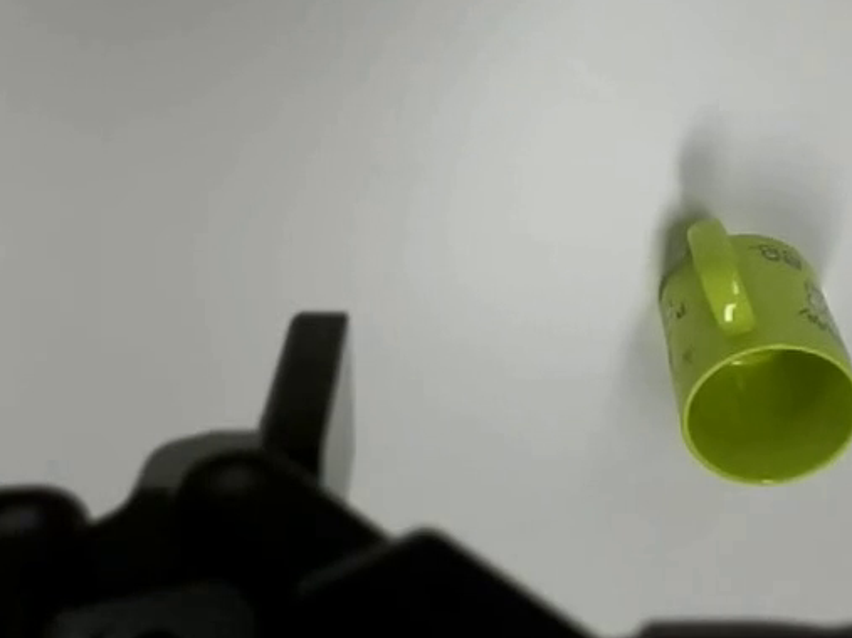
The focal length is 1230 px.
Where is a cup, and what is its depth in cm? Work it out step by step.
Location: (767, 386)
Endpoints: (740, 235), (784, 481)
Apparent size = sqrt((784 - 740)^2 + (481 - 235)^2) = 250 px
True size ≈ 12.3 cm
Distance from the camera = focal length * true size / apparent size = 1230 * 12.3 / 250 = 60.5 cm
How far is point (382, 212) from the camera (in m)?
0.637
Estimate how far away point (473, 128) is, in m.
0.610
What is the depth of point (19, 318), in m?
0.681
